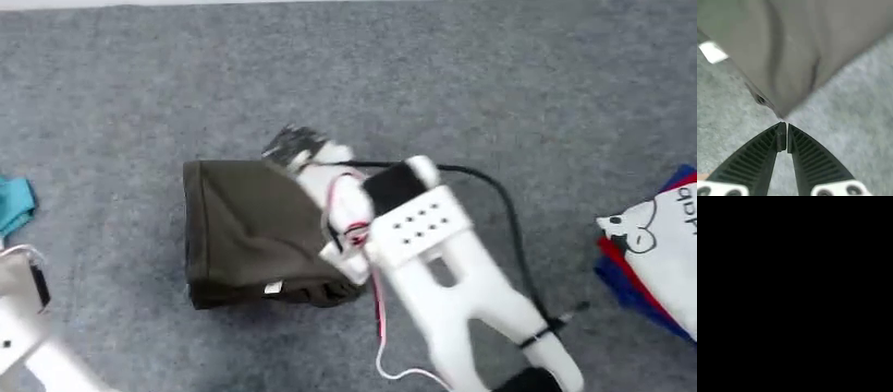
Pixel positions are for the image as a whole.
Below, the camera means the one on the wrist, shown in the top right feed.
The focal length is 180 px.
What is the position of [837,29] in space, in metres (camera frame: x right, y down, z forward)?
(0.042, -0.067, 0.180)

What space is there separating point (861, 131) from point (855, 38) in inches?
4.07

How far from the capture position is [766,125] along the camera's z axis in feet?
0.674

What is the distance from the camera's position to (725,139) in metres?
0.208

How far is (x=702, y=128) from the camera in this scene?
0.202 m

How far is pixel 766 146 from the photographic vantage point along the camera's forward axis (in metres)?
0.108

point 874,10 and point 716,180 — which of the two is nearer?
point 716,180

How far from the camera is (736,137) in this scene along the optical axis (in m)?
0.208

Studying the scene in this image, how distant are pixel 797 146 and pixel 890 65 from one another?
143 mm

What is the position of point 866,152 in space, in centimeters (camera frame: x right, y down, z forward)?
(8.5, 6.5, 21.9)

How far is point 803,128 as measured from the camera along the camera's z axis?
20.7 cm

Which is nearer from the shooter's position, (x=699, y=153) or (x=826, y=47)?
(x=826, y=47)

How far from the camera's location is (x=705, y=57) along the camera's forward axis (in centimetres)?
18.4

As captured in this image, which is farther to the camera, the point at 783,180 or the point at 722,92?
the point at 783,180

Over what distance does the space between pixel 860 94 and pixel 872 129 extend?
0.046 m

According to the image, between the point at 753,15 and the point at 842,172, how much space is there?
0.153 metres

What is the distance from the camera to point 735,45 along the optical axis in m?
0.178
